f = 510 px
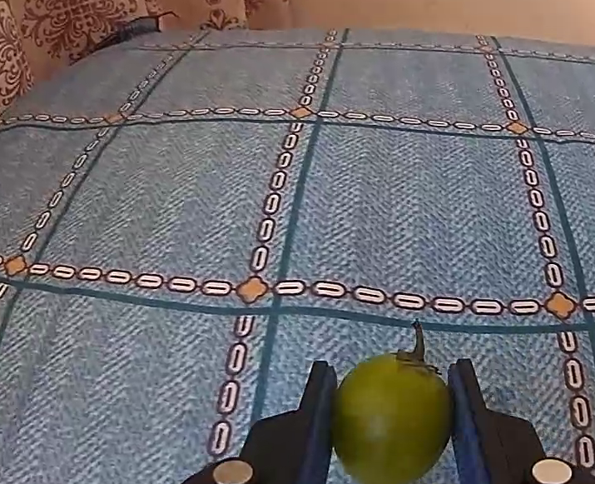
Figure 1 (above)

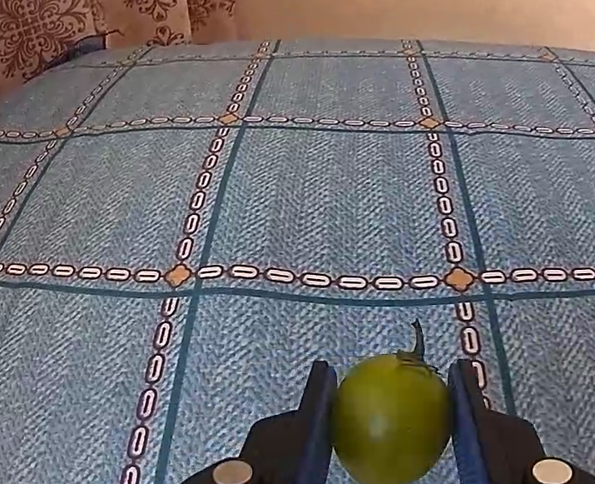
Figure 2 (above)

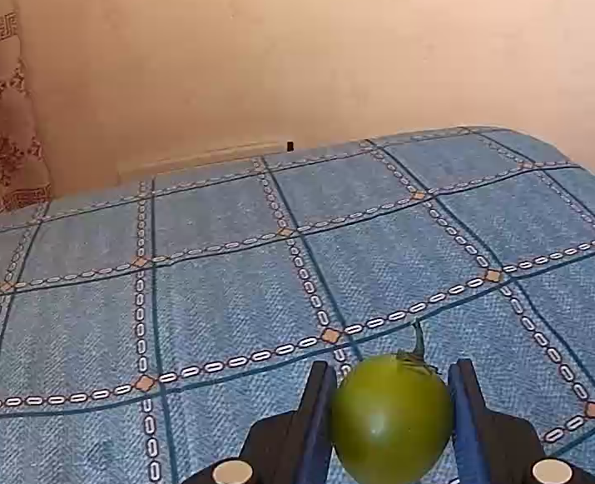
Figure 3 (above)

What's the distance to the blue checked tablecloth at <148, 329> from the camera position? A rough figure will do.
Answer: It's about 35 cm away.
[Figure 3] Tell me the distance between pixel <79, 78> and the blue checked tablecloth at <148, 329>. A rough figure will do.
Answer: Around 89 cm, point to point.
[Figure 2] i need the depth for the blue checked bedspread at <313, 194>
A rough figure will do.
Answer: The blue checked bedspread at <313, 194> sits about 27 cm away.
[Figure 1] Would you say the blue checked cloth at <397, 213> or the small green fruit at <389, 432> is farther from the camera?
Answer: The blue checked cloth lies farther out.
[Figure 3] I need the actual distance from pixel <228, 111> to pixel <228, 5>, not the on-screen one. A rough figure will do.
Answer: approx 24 cm
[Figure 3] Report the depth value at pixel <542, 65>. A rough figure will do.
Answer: Around 119 cm.
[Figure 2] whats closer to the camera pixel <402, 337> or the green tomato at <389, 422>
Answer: The green tomato at <389, 422>, I think.
